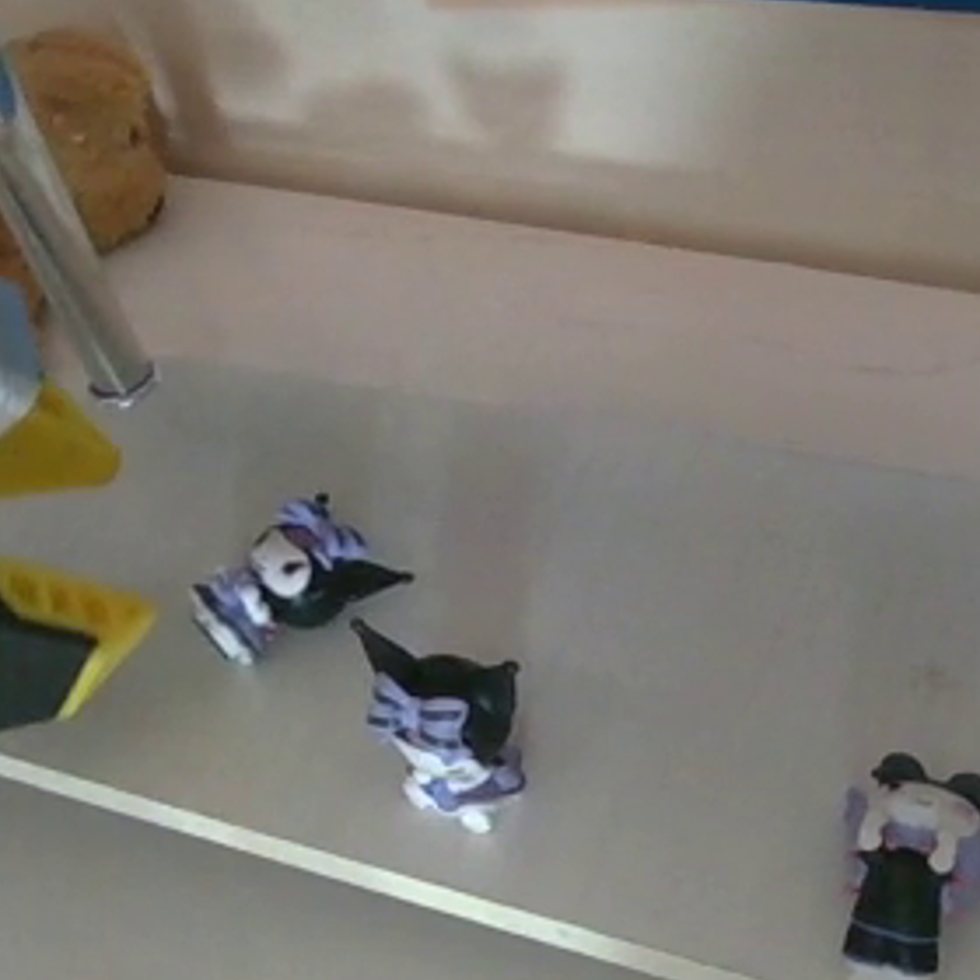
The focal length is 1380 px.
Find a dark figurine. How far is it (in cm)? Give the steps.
Pixel: (929, 859)
Edges: (934, 979), (939, 783)
Size in the image = √((939 − 934)² + (979 − 783)²) = 196 px
Actual size ≈ 4.8 cm
Distance from the camera = focal length × actual size ÷ size in the image = 1380 × 4.8 ÷ 196 = 33.8 cm
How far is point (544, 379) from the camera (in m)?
0.643
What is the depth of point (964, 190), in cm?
61.9
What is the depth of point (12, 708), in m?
0.385
